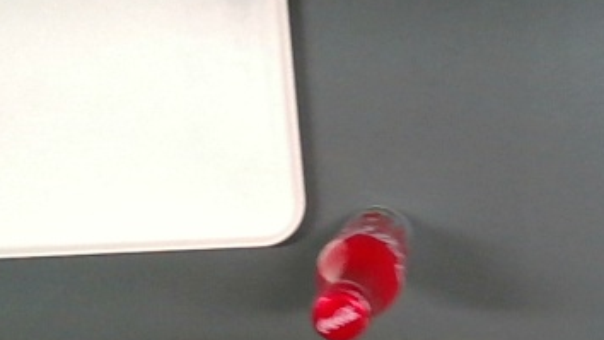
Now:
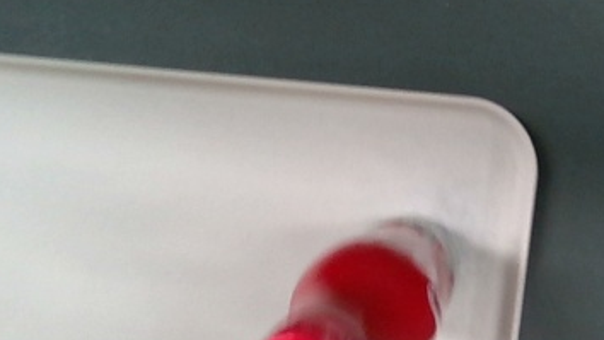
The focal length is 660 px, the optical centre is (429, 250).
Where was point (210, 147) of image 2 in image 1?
out of view
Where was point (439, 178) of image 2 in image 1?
out of view
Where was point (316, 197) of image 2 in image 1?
out of view
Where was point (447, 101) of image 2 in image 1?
out of view
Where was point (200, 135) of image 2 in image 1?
out of view
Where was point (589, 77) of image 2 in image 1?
out of view
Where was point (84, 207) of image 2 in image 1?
out of view
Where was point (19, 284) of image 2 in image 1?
out of view
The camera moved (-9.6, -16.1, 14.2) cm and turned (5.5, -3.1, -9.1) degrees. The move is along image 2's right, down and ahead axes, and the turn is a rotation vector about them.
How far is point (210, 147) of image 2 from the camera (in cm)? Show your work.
Same point in image 1: out of view, so can't triangulate
Depth ≈ 34.6 cm
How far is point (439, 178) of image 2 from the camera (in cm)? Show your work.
Same point in image 1: out of view, so can't triangulate
Depth ≈ 33.8 cm
